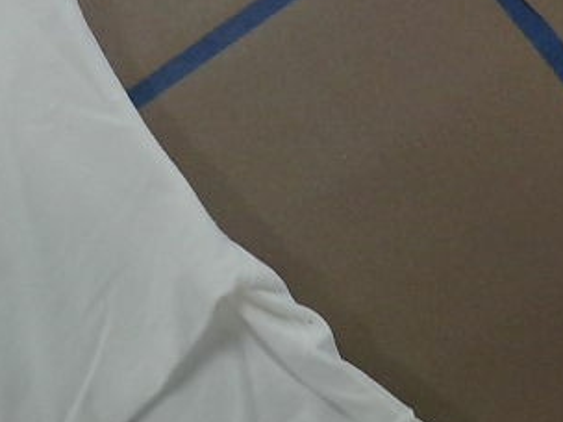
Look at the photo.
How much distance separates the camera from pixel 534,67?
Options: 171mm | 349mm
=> 349mm
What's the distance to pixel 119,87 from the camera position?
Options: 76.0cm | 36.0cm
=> 36.0cm
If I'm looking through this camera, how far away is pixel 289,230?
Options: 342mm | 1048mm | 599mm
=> 342mm
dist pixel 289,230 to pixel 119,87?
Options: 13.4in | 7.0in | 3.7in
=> 3.7in
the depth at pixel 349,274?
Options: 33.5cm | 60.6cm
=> 33.5cm
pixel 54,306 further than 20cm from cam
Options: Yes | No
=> Yes
